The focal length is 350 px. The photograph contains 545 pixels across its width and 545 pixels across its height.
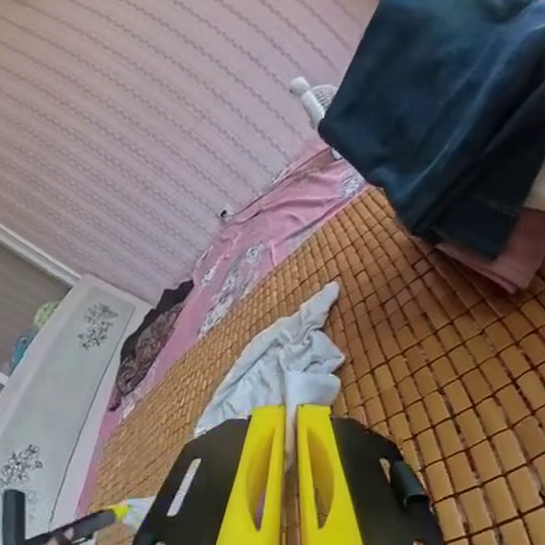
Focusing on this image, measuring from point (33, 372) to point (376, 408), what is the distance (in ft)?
5.857

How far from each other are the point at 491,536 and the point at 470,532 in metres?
0.020

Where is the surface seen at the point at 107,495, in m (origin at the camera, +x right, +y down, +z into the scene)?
(-0.580, 0.696, 0.922)

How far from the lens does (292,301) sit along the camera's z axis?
754 mm

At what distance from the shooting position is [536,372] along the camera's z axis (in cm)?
26.3

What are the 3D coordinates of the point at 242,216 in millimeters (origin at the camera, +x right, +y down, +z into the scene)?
(-158, -300, 1888)

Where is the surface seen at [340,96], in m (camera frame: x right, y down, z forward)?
(0.076, -0.215, 0.406)

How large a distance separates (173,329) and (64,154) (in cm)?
138.4

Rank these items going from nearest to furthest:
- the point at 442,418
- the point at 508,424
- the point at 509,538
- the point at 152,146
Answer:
the point at 509,538, the point at 508,424, the point at 442,418, the point at 152,146

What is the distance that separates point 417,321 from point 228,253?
1242mm

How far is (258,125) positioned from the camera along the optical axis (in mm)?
1920

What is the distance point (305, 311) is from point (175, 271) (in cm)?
185.8

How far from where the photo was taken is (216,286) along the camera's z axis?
1.389m

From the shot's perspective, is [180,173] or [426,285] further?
[180,173]

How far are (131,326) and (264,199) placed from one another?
1157 millimetres

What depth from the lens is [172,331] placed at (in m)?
1.493

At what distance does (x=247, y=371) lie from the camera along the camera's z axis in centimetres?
67.4

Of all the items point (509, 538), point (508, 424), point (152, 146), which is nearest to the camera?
point (509, 538)

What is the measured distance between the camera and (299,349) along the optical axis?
589mm

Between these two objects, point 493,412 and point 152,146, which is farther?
point 152,146

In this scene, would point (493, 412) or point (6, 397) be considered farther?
point (6, 397)

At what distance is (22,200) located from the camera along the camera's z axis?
6.739 feet

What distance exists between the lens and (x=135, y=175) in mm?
2045
